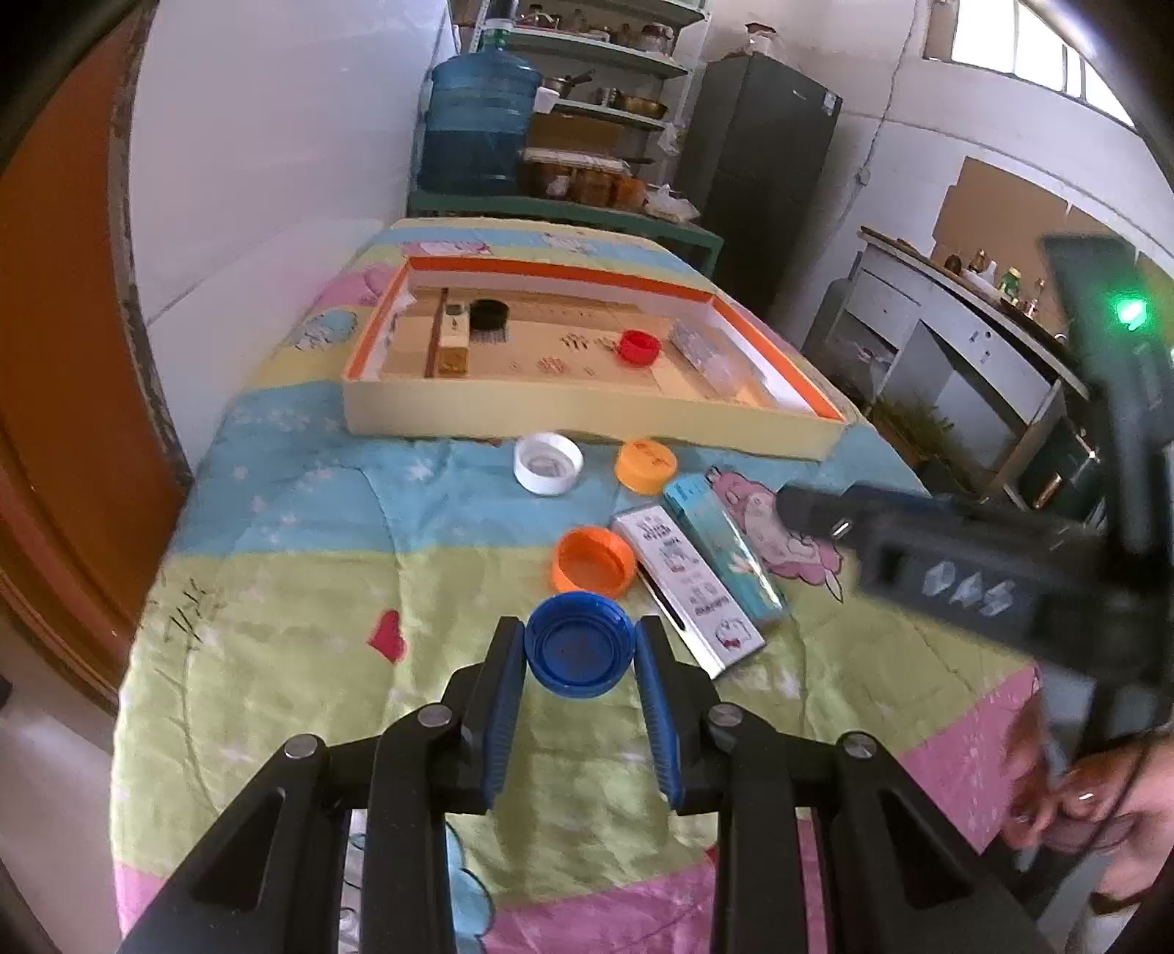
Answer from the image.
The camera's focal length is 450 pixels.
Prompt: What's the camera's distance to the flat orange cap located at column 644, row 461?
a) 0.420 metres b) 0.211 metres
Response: b

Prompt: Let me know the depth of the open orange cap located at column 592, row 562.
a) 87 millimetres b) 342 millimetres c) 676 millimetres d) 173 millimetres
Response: d

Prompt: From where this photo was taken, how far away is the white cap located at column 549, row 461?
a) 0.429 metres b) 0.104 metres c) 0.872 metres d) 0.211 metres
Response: d

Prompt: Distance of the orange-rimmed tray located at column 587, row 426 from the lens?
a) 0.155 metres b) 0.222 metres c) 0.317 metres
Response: b

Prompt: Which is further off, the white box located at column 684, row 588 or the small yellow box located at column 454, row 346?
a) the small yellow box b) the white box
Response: a

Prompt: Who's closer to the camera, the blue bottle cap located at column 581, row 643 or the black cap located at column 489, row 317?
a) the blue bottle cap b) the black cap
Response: a

